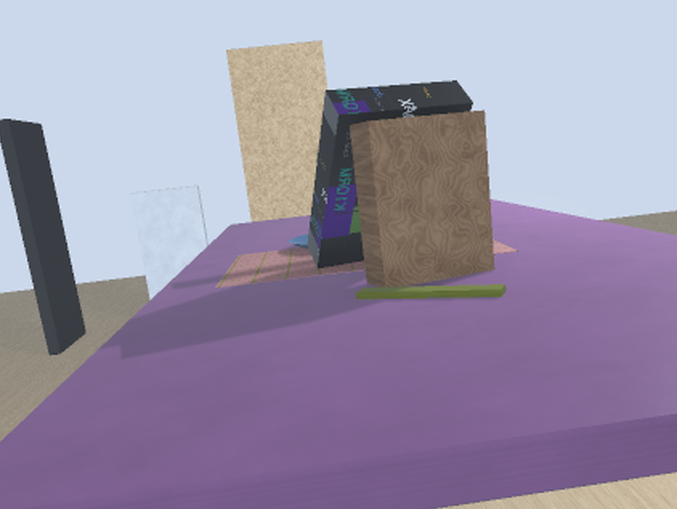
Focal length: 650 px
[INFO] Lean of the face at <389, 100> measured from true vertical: 50°
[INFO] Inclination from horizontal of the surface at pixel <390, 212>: 90°
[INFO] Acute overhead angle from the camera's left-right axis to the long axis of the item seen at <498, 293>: 24°
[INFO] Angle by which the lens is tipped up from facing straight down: 82°
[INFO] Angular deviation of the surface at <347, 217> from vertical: 40°
